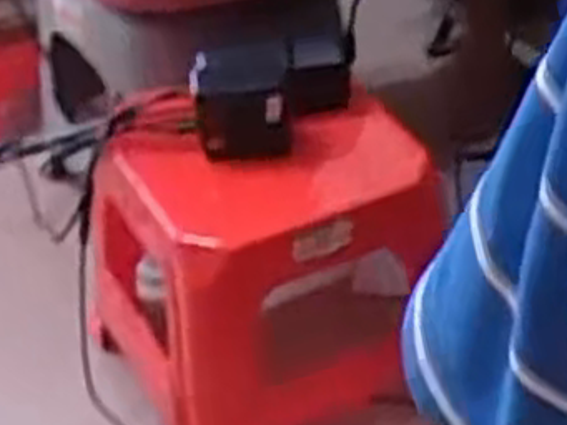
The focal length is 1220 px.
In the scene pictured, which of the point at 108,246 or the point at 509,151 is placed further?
the point at 108,246

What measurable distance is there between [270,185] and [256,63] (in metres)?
0.10

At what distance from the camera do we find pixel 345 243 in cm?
105.1

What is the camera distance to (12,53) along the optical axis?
152.3 cm

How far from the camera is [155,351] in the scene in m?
1.17

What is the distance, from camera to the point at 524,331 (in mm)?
304

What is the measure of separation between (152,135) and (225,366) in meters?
0.21

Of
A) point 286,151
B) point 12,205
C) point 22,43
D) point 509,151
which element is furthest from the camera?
point 12,205

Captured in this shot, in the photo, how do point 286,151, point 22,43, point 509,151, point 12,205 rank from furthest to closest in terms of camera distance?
point 12,205, point 22,43, point 286,151, point 509,151

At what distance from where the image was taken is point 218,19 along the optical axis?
120.7 centimetres

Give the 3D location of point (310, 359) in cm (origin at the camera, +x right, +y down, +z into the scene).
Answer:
(2.4, 13.2, 109.5)

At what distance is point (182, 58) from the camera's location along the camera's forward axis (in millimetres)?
1249

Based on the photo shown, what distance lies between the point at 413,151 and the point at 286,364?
220 millimetres

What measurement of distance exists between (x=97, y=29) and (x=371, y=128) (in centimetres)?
28.3

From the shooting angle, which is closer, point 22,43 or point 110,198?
point 110,198

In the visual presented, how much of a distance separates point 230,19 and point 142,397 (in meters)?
0.39

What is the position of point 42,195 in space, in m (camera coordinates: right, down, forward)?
(-0.253, -0.017, 1.358)

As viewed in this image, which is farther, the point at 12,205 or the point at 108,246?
the point at 12,205

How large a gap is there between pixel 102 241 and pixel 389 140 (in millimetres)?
282

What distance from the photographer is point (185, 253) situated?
100.3cm

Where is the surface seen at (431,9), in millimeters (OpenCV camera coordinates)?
(200, -275, 1652)

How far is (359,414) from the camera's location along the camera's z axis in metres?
1.14

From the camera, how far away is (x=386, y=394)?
114.3 cm
